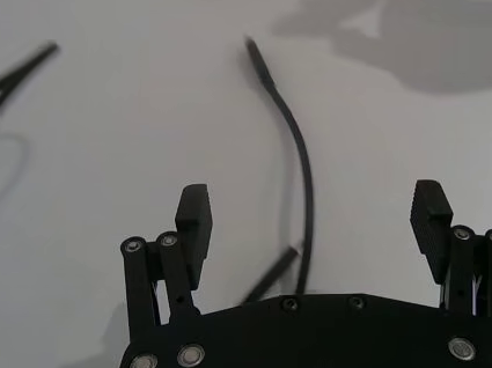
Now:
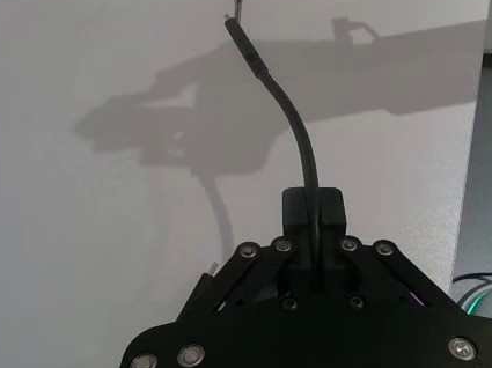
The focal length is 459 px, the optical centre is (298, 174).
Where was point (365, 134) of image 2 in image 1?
[468, 145]
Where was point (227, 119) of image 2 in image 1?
[328, 105]
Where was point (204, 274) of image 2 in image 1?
[282, 252]
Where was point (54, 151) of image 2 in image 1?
[159, 106]
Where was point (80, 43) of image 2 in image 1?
[199, 9]
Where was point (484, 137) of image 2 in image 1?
out of view
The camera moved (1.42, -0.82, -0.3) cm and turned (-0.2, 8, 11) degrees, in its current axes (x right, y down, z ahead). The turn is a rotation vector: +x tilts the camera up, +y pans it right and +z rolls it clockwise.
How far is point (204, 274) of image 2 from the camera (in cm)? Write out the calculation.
Match in image 1: (282, 252)
Lens distortion: small
Corrected for the turn = (282, 252) rotated by (0.2, -8, -11) degrees = (233, 259)
Parallax in x = 233 - 204 = 29 px
Pixels from centre = 233 - 298 = -65 px
Depth = (focal length * move right - pixels from centre * move ahead) / parallax = (459 * 1.42 - (-65) * (-0.3)) / 29 = (651.78 - 19.5) / 29 = 632.28 / 29 = 21.8 cm
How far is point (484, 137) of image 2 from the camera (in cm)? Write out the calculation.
Match in image 1: out of view, so can't triangulate
Depth by eye ≈ 125.2 cm
